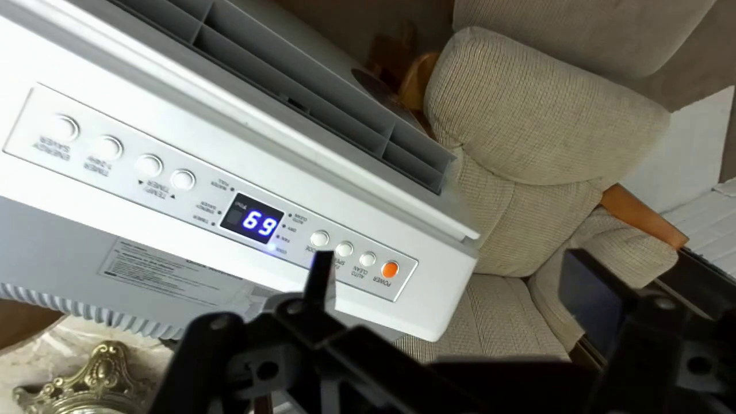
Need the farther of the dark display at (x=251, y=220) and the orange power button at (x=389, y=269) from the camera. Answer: The orange power button is further away.
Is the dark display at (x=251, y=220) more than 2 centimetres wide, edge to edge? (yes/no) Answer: Yes.
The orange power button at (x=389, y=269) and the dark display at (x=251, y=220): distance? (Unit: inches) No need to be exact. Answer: Looks like 5 inches.
